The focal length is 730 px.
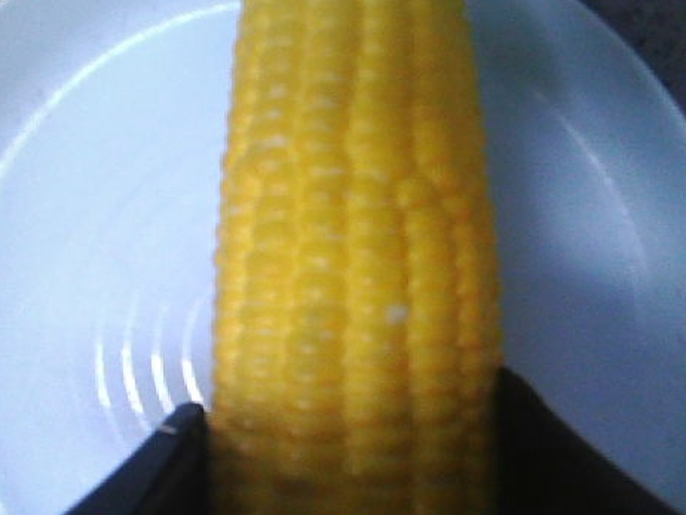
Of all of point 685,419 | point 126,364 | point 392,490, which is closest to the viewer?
point 392,490

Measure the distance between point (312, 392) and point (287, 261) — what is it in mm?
18

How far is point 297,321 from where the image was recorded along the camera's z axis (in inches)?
3.89

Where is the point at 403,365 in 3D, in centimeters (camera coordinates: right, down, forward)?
(0.8, 1.4, 9.8)

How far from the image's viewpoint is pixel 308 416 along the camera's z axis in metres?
0.097

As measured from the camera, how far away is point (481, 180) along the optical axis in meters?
0.111

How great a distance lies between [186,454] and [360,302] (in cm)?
3.0

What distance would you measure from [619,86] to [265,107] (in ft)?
0.238

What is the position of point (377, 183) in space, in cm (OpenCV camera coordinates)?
(0.5, -1.0, 10.0)

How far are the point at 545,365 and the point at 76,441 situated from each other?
10.6 cm

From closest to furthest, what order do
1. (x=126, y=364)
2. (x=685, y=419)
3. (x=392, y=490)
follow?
(x=392, y=490) → (x=685, y=419) → (x=126, y=364)

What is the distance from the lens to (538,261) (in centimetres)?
15.4

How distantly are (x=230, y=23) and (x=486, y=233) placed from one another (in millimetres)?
83

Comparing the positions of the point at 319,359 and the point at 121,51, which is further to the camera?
the point at 121,51

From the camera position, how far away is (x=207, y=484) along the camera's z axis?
0.106 meters

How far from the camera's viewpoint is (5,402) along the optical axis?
170 millimetres

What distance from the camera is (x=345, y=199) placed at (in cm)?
10.0

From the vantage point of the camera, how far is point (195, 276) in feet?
0.542

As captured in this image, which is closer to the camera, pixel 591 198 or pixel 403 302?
pixel 403 302

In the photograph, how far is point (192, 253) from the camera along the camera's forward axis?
0.543 feet

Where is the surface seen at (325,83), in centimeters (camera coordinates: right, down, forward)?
(-0.2, -2.5, 10.5)

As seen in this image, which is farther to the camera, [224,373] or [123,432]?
[123,432]
